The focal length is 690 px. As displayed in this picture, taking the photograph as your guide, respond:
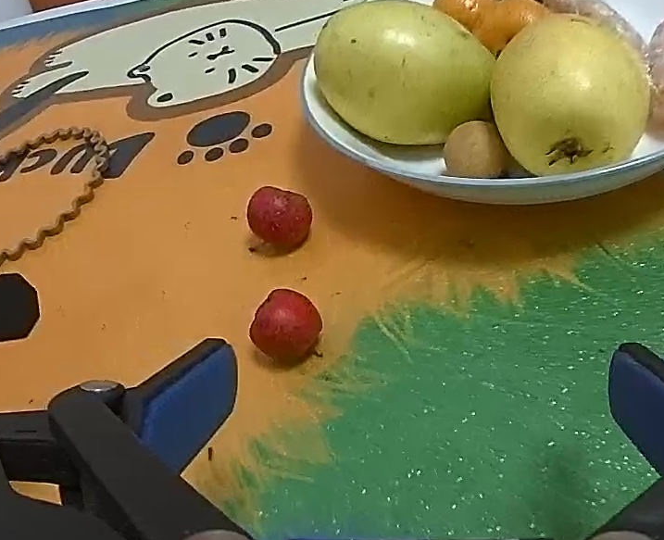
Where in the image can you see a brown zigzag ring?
[81,197]

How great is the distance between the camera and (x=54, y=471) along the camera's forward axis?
8.9 centimetres

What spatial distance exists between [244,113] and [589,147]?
0.218 meters

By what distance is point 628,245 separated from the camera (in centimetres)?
23.7

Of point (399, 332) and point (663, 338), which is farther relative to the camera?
point (399, 332)

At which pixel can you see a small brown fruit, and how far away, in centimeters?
(476, 152), 25.4 centimeters

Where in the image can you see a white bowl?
(648,153)

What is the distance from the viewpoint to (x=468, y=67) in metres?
0.265

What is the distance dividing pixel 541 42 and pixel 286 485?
0.575 ft

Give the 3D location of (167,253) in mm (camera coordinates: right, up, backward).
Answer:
(-75, 6, -310)

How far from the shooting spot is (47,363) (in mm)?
280

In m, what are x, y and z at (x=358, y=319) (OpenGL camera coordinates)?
(0.010, -0.018, -0.251)

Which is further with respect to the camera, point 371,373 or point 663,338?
point 371,373

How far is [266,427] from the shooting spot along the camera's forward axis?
9.02 inches

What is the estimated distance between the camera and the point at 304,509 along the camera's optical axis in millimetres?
203

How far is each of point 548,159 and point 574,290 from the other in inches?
1.84

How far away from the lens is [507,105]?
0.235m

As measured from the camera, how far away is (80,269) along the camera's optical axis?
1.052ft

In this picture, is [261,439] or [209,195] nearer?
[261,439]

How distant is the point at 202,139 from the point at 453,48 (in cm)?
16.5
